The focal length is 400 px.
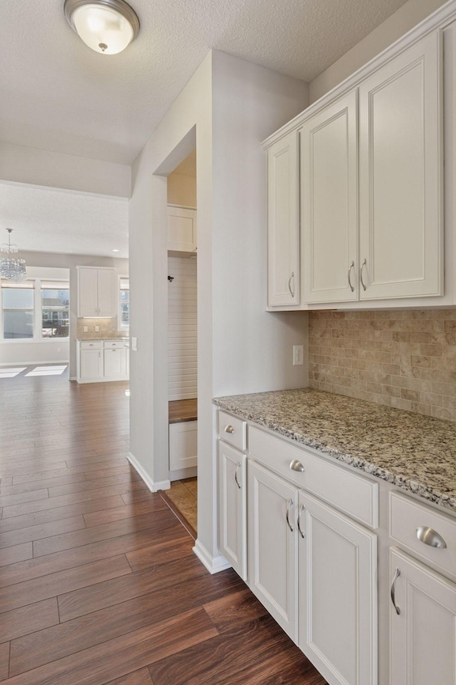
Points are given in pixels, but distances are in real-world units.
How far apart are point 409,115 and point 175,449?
277cm

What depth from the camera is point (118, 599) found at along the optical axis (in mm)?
1984

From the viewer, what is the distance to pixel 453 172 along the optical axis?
1.21m

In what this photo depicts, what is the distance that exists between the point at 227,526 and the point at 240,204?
166 cm

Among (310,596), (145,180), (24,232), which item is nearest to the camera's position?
(310,596)

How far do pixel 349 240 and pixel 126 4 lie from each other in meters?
1.45

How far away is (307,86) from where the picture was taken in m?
2.39

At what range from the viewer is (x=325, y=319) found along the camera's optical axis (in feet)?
7.49

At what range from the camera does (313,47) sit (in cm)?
205

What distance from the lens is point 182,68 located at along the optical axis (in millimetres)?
2228

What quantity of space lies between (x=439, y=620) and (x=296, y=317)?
5.29 ft

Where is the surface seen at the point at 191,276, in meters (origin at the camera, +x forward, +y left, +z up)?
(3.63, 0.33, 0.60)

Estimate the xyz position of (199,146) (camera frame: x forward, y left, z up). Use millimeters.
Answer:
(2212, 158, 1091)

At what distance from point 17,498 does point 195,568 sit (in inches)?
64.4

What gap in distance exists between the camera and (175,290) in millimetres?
3602

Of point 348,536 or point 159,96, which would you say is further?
point 159,96

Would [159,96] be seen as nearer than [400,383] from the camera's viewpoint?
No

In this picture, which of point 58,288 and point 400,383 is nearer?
point 400,383

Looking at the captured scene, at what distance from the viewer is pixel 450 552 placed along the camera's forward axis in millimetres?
941

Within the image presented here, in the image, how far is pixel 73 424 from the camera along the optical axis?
17.1ft

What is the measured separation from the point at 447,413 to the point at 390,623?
80cm

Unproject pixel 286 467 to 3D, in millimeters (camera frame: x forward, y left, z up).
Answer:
(1557, -225, -475)

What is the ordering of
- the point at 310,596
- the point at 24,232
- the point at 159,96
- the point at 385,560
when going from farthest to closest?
1. the point at 24,232
2. the point at 159,96
3. the point at 310,596
4. the point at 385,560
